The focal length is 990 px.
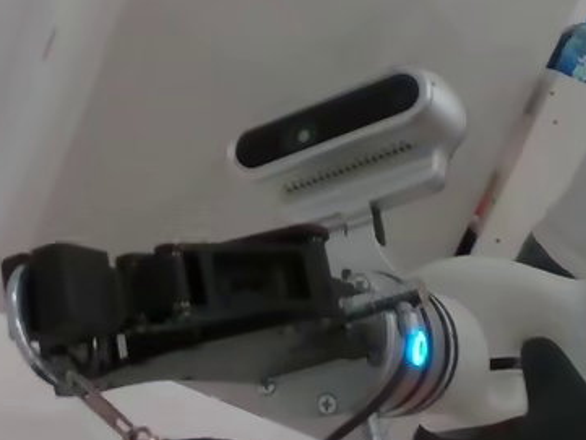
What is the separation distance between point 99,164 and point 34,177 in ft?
0.570

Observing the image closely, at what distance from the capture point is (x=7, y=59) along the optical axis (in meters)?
1.055

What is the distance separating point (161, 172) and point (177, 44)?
0.204m

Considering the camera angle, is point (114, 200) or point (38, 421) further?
point (114, 200)

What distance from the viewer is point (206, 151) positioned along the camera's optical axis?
1.582 meters

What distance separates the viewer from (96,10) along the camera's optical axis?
133.7 centimetres

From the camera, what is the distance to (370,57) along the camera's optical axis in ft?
5.211

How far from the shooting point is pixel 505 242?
5.442 feet

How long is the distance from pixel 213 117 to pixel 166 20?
0.547 feet

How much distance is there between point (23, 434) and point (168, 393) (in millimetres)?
158

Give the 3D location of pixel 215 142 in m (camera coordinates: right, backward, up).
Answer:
(-0.125, -1.581, 0.125)

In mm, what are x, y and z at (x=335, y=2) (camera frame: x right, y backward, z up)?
(66, -1553, 342)

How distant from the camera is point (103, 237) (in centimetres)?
159.2

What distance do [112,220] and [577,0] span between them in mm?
827

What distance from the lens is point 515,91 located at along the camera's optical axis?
5.397 feet

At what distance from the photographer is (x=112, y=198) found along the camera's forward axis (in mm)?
1577

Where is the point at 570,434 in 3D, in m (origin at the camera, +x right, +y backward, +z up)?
(0.278, -0.991, -0.215)

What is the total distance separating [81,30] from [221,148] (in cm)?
35.5

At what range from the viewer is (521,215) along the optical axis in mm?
1642
